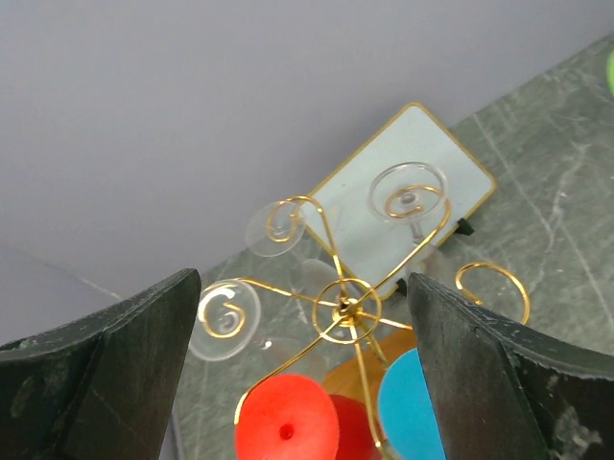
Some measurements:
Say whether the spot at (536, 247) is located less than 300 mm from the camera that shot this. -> no
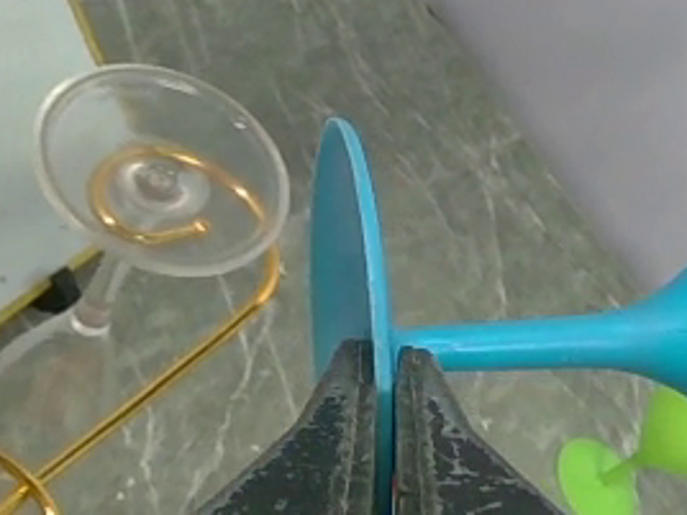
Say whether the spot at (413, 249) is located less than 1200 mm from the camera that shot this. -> yes
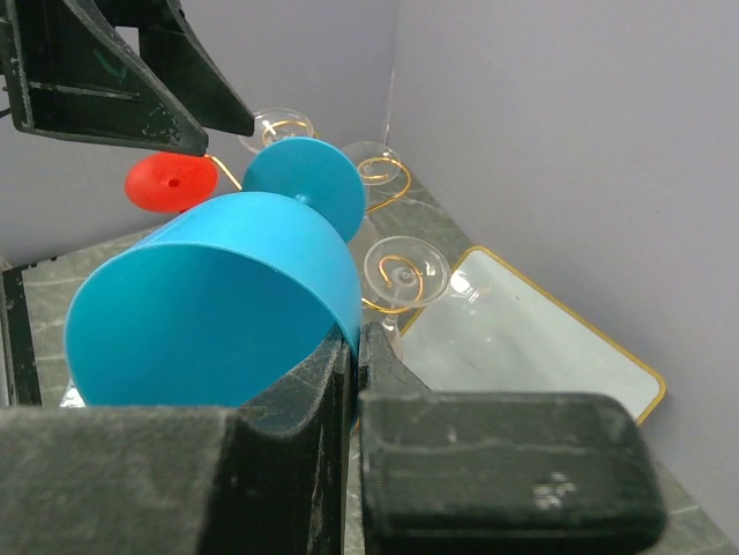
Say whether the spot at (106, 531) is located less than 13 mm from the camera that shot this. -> no
